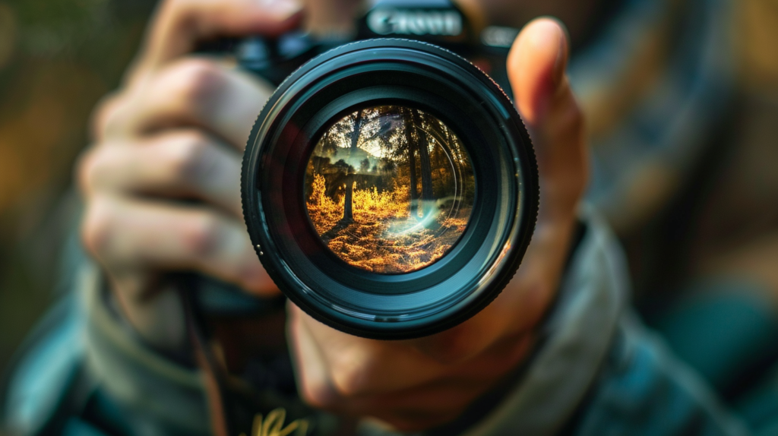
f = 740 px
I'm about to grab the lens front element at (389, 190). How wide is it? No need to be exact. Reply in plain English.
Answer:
The lens front element at (389, 190) is roughly 5 centimeters across.
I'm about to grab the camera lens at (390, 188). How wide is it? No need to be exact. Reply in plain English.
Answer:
The camera lens at (390, 188) is roughly 8 centimeters across.
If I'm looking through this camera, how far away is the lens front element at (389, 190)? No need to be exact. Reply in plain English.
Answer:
Measured from the camera, the lens front element at (389, 190) is 20 centimeters away.
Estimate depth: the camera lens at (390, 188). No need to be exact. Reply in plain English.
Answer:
The camera lens at (390, 188) sits 20 centimeters from the camera.
